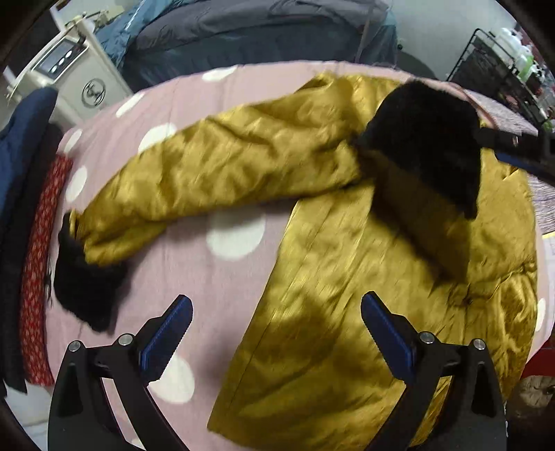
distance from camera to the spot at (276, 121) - 19.4 cm
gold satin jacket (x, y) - (365, 278)
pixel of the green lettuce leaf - green lettuce leaf not found
